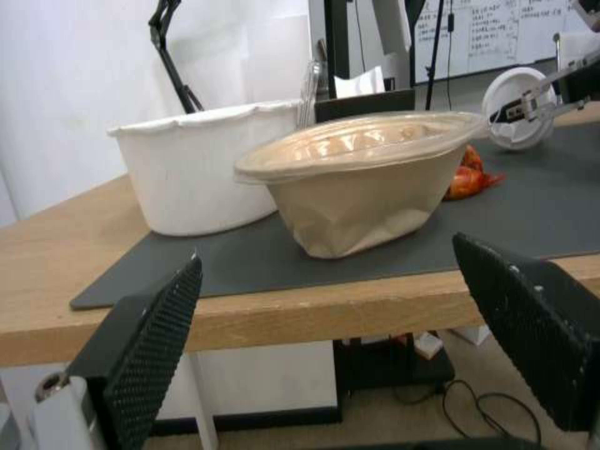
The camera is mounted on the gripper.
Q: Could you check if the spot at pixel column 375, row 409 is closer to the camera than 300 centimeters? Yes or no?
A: Yes
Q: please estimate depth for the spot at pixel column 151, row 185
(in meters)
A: 0.303 meters
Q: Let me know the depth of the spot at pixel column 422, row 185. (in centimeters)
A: 22.3 centimeters
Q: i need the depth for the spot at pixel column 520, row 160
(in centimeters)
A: 39.9 centimeters
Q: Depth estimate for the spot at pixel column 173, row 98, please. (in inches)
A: 31.3 inches
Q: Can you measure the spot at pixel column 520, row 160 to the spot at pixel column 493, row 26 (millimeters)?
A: 2421 millimeters
